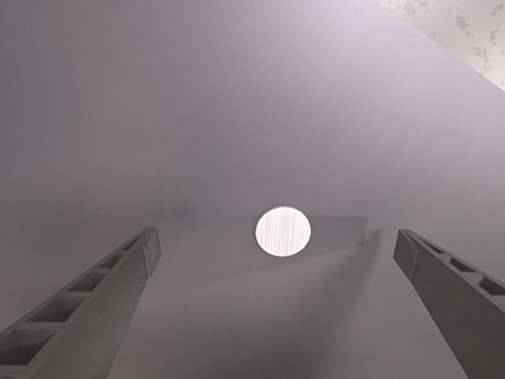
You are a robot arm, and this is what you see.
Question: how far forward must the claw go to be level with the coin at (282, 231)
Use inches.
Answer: ~0.4 inches

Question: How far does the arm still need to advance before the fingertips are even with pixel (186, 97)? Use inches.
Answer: ~0.5 inches

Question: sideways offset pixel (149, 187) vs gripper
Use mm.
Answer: 54 millimetres to the left

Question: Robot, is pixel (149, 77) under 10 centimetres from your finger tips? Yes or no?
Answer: yes

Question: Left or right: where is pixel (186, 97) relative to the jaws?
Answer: left

